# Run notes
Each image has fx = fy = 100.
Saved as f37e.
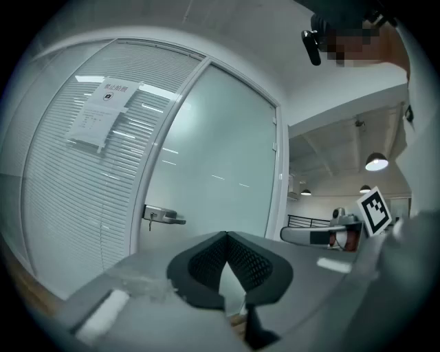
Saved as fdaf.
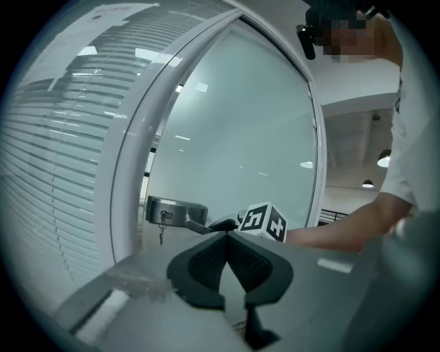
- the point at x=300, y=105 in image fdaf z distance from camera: 47.2 centimetres
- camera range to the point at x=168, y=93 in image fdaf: 14.2 centimetres
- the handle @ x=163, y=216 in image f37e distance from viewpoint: 46.8 centimetres
